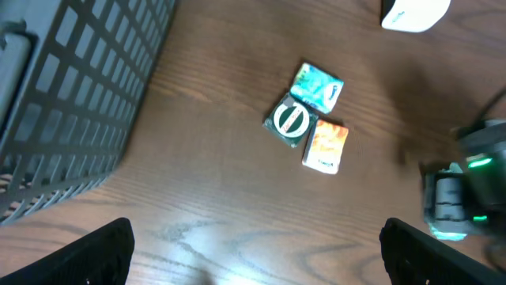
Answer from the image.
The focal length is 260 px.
Is the green packet seen at (290, 119) inside 140 mm of the manipulator's finger tips? (yes/no)

no

